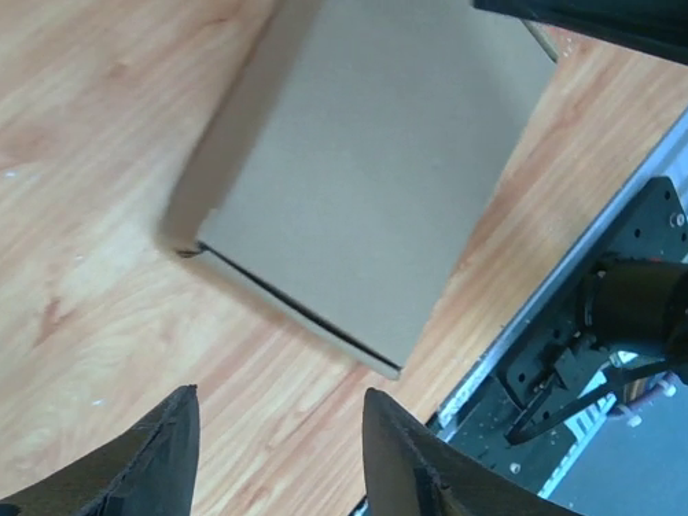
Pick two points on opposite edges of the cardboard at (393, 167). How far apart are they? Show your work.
True size: about 14.5 cm
Edges: (234, 85), (482, 213)
Size in pixels = sqrt((482 - 234)^2 + (213 - 85)^2) = 279 px
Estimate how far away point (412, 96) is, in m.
0.285
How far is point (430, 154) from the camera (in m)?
0.297
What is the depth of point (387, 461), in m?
0.112
